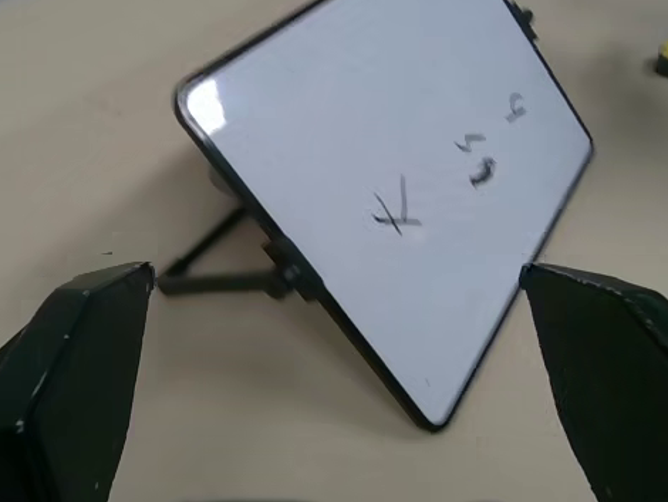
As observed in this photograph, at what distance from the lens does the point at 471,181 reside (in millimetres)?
310

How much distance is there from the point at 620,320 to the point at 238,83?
17.8 centimetres

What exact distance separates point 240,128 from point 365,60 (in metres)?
0.085

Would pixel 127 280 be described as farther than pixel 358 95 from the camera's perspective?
No

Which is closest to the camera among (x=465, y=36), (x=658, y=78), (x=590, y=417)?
(x=590, y=417)

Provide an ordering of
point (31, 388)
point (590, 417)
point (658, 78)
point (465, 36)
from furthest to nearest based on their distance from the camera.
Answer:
1. point (658, 78)
2. point (465, 36)
3. point (590, 417)
4. point (31, 388)

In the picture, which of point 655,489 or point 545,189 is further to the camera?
point 545,189

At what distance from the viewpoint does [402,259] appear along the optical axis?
270mm

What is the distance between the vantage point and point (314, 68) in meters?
0.247

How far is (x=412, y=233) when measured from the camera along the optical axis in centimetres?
27.7

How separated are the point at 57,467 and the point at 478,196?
279mm

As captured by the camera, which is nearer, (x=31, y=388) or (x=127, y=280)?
(x=31, y=388)

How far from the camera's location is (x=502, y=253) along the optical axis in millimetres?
321

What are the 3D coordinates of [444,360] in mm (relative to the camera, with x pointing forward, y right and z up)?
(279, 53, -53)

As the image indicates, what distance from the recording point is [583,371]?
0.087 meters

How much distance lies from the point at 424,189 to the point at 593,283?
0.203 meters

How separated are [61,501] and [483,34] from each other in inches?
13.19

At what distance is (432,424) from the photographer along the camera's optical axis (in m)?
0.262

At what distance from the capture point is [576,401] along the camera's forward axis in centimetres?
8.9

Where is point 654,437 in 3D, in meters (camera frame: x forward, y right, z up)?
(0.072, 0.039, -0.023)

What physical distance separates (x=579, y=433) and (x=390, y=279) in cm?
17.7

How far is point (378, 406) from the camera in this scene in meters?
0.277

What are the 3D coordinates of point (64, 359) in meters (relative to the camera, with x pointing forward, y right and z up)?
(0.064, -0.031, -0.013)
